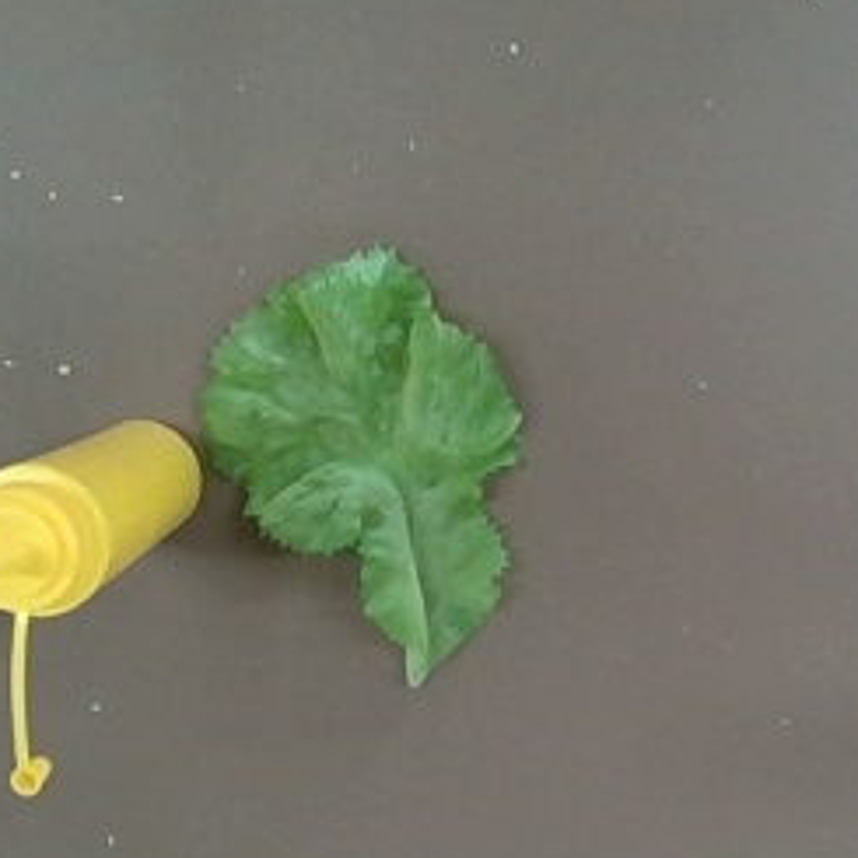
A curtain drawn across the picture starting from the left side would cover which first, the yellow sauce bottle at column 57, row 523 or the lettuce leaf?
the yellow sauce bottle

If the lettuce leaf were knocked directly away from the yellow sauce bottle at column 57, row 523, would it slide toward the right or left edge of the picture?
right

